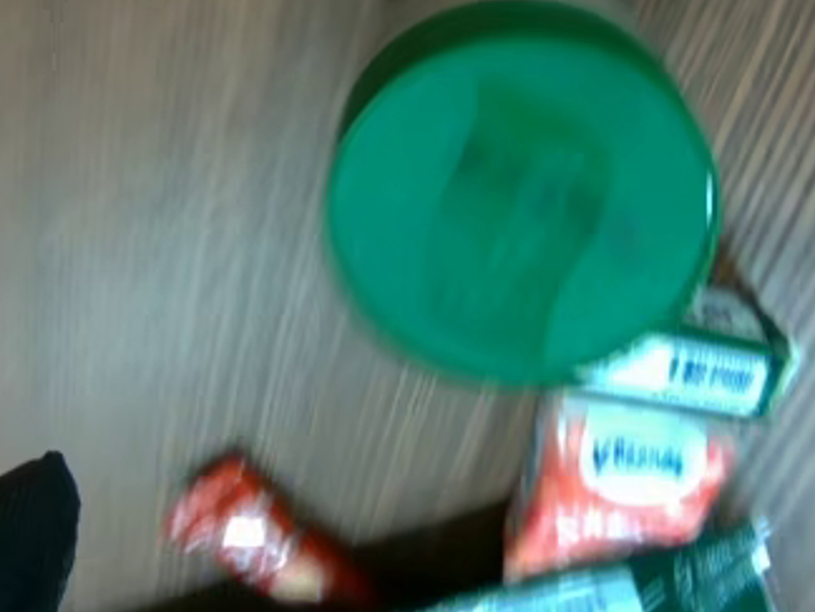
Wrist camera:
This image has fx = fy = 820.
Operator: If this photo were rotated 90 degrees clockwise, would the green lid at [524, 182] be above or below the green packet at [675, 603]?
Robot: above
Operator: Would a leftward swipe starting at the green packet at [675, 603], as seen by the camera, head toward the green lid at [524, 182]?
Robot: yes
Operator: With a dark bar growing down from the image's top, would the green lid at [524, 182] stay uncovered longer than the green packet at [675, 603]?
Robot: no
Operator: Scanning the photo from top to bottom, do you reach the green packet at [675, 603] after the green lid at [524, 182]?
Robot: yes
